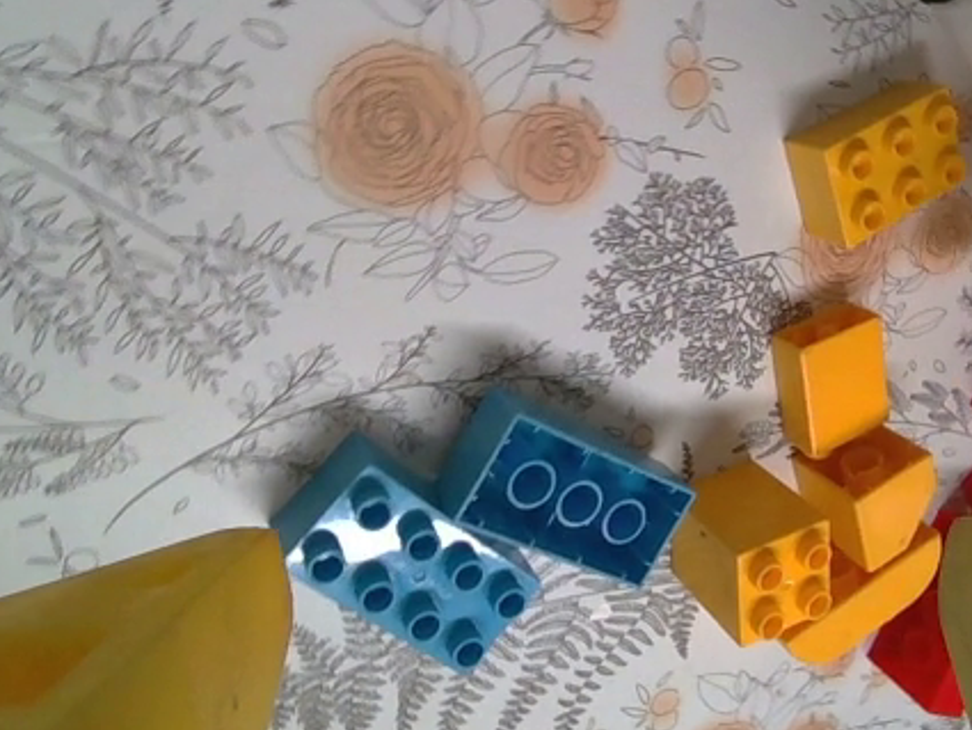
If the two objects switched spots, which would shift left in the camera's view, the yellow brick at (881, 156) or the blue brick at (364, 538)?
The yellow brick.
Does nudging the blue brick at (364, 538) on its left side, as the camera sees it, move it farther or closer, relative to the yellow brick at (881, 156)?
Closer.
